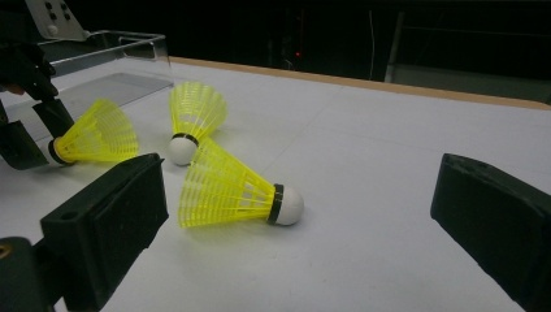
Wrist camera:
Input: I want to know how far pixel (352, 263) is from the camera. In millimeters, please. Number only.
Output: 177
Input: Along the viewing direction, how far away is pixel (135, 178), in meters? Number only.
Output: 0.075
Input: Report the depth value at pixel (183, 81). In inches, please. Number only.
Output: 18.9
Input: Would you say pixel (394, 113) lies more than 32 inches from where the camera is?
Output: Nope.
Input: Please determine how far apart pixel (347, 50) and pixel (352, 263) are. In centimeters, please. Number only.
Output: 166.3
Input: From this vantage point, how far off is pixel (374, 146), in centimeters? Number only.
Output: 29.3
